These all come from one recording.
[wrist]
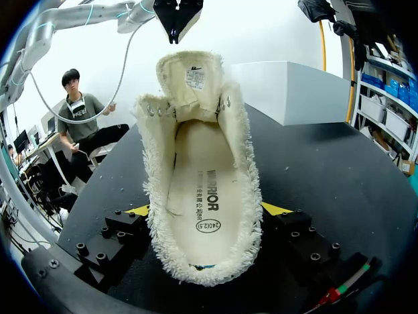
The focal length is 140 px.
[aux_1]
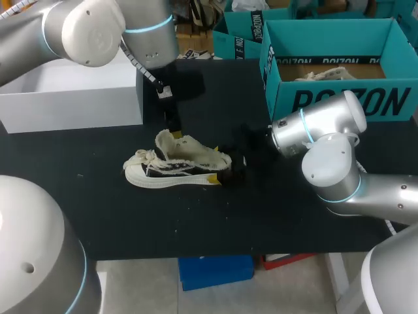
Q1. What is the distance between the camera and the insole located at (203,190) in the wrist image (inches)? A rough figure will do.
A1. It's about 5 inches away.

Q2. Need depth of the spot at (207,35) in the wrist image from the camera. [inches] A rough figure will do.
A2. Maybe 41 inches.

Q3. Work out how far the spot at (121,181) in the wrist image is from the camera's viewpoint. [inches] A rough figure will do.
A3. Somewhere near 7 inches.

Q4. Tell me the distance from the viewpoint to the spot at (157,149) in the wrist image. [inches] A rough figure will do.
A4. The spot at (157,149) in the wrist image sits about 4 inches away.

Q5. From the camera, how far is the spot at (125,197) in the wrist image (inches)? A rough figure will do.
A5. Depth: 6 inches.

